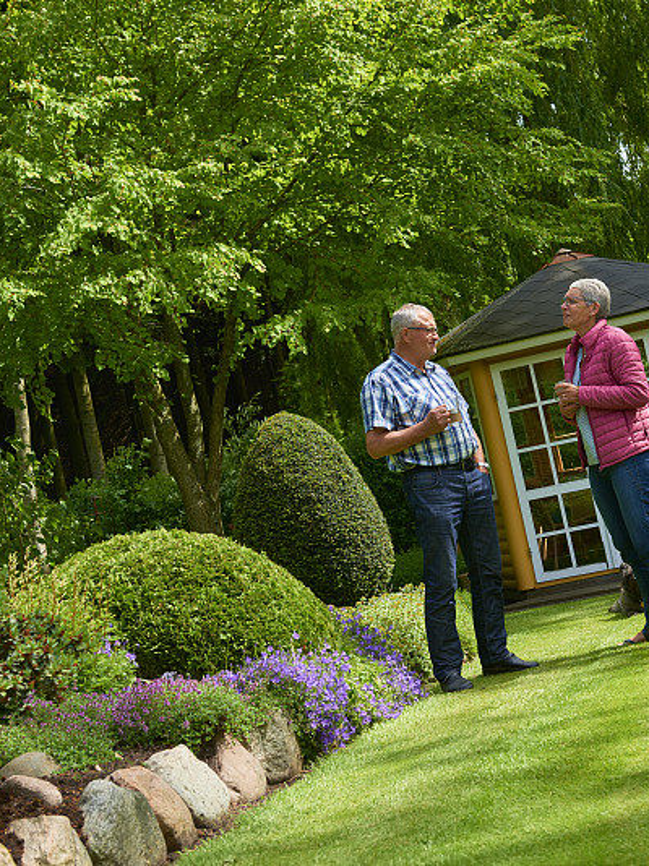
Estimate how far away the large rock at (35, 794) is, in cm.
391.4
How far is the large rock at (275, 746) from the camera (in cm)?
489.8
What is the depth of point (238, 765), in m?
4.629
